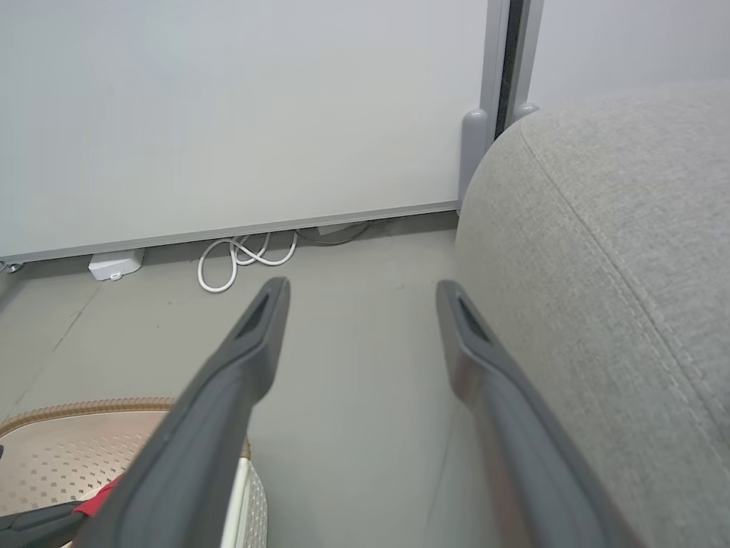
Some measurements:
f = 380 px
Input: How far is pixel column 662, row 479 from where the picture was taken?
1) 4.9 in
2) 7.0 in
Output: 1
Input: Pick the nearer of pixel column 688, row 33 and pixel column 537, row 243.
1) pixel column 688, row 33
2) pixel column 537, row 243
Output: 2
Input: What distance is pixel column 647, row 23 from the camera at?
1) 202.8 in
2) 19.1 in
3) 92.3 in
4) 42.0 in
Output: 2
